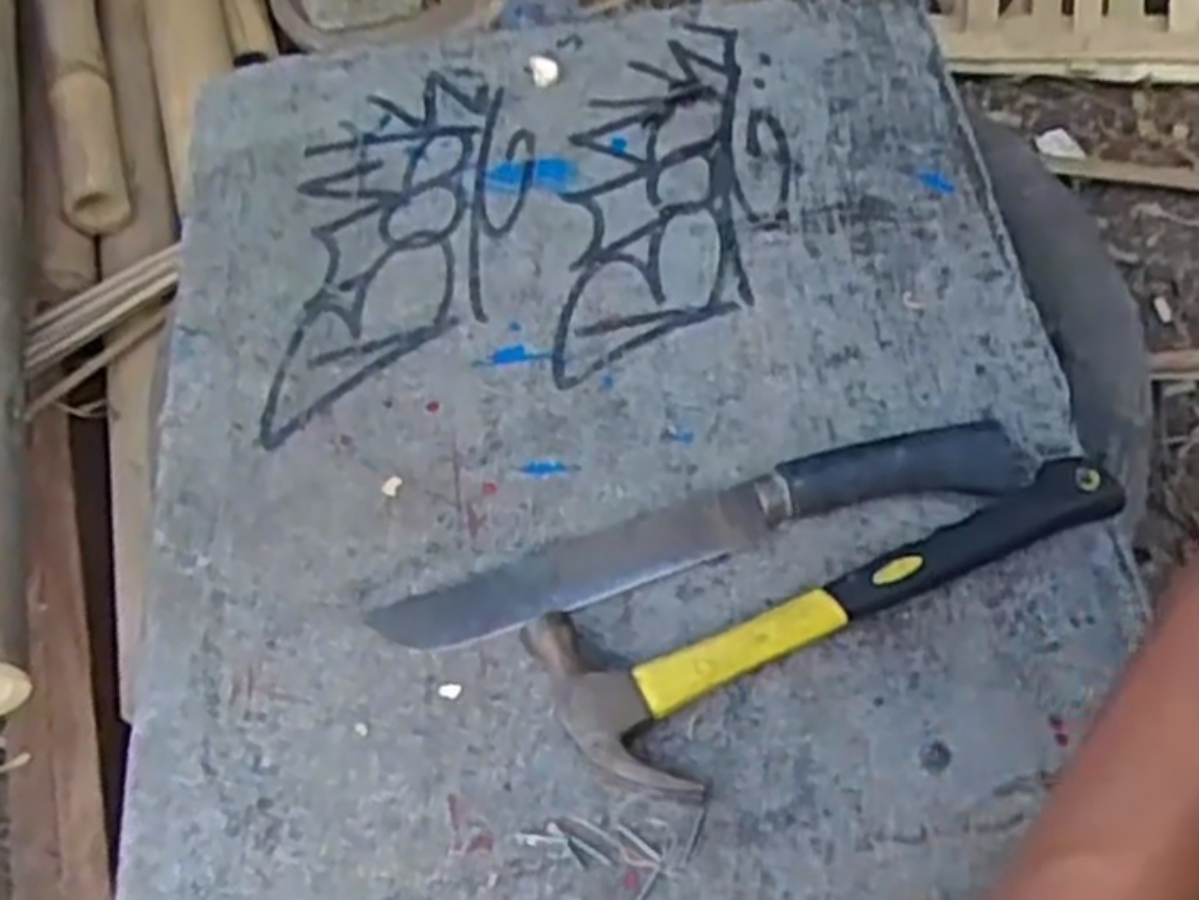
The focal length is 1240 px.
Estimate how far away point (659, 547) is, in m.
0.559
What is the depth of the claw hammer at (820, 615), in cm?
54.0
